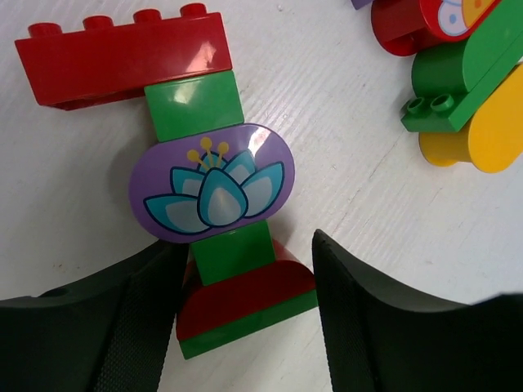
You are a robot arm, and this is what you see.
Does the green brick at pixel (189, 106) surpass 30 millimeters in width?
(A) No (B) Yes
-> A
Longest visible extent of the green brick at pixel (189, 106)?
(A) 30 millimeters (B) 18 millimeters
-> A
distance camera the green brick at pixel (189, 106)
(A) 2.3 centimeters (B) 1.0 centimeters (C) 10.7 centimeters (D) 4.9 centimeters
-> C
